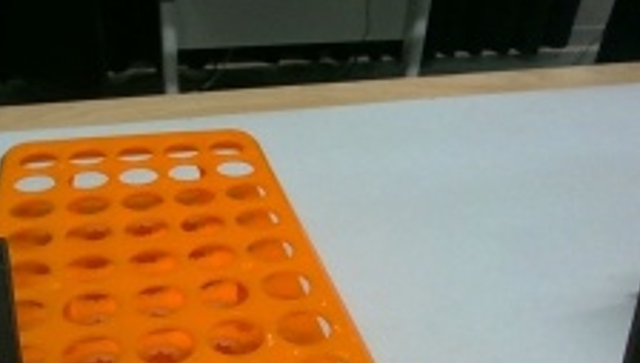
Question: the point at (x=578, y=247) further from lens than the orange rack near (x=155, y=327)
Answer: Yes

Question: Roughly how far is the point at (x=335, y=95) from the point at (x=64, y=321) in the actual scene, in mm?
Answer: The distance is about 408 mm.

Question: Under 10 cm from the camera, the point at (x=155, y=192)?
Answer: No

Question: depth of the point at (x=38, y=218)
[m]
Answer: Around 0.242 m.

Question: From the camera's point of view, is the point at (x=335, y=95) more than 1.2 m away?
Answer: No

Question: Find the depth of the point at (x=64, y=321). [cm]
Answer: Looks like 19.2 cm.

